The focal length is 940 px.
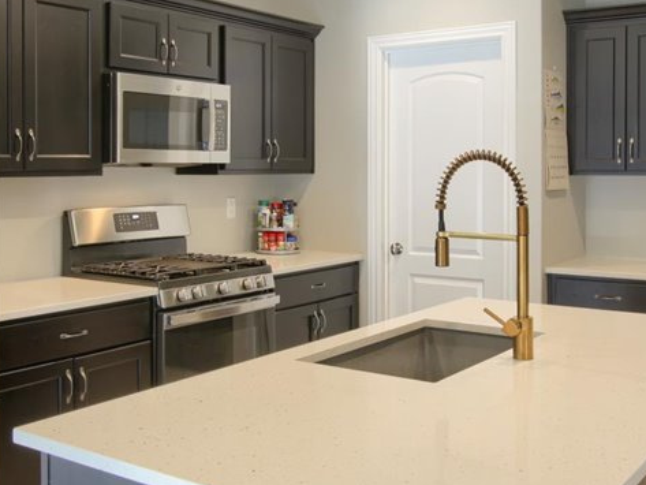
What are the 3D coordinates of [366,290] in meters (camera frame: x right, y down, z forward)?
(0.24, 0.27, 5.27)

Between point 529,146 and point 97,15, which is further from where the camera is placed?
point 529,146

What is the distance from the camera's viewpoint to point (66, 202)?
4238mm

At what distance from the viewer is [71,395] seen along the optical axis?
11.1ft

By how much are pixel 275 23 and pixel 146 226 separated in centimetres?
132

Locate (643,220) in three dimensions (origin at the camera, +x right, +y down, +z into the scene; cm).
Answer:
(170, -11, 509)

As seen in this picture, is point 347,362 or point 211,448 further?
point 347,362

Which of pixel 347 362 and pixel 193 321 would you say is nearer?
pixel 347 362

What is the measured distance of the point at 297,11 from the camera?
5508 mm

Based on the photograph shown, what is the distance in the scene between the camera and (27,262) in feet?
13.3

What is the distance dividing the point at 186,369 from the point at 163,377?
0.54 ft

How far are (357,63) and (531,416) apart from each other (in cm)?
366

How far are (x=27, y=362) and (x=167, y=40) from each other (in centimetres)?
175

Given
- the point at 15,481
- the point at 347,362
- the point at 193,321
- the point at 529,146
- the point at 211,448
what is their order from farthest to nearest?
1. the point at 529,146
2. the point at 193,321
3. the point at 15,481
4. the point at 347,362
5. the point at 211,448

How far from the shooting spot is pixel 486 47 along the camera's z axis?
4.94m

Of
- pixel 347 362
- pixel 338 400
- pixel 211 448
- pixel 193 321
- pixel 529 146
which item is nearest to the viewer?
pixel 211 448

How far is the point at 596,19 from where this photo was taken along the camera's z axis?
4.86 metres

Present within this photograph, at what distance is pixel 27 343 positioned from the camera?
3.22 m

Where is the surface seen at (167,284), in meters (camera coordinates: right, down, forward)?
(-0.63, 0.18, 3.79)

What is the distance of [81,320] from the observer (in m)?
3.43

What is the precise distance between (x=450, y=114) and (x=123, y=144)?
6.06 feet

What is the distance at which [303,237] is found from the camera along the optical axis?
552 cm

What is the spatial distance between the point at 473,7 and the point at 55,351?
2790 millimetres
